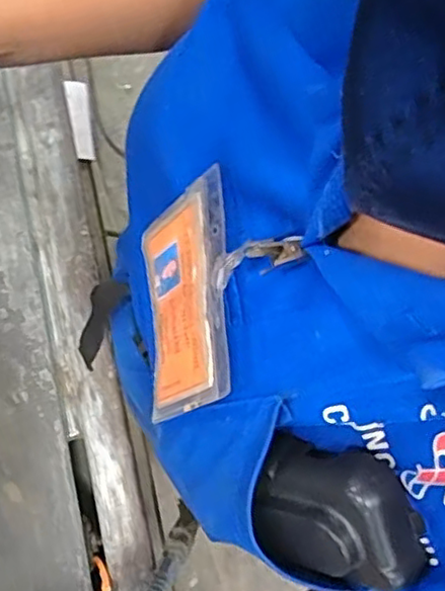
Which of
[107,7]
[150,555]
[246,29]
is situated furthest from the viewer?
[150,555]

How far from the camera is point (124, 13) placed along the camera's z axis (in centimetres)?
40.7

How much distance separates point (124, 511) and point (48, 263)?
0.270 metres

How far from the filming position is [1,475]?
660 mm

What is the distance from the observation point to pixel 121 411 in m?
0.678

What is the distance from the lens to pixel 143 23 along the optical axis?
415 mm

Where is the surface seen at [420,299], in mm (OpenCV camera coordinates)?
(62, 1, 212)

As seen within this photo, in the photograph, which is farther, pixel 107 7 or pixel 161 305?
pixel 107 7

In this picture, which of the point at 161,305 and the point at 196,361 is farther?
the point at 161,305

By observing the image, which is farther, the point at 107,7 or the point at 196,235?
the point at 107,7

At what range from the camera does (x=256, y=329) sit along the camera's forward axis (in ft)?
0.911

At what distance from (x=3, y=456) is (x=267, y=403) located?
1.583ft

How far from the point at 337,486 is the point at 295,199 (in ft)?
0.364

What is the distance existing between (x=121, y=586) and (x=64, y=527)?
0.080 m

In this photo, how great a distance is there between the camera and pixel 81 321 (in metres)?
0.691

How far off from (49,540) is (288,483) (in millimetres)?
472

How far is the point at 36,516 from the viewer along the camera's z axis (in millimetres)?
654

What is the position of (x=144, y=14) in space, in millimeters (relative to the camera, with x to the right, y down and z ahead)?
(-49, -175, 412)

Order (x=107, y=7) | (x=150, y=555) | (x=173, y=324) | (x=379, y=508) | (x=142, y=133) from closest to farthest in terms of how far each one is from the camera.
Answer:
(x=379, y=508) → (x=173, y=324) → (x=142, y=133) → (x=107, y=7) → (x=150, y=555)

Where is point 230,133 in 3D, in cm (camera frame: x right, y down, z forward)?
(0.4, -7.4, 30.2)

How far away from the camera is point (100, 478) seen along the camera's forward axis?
0.667m

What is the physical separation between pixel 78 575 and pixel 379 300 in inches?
21.31

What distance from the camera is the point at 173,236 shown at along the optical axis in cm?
32.0
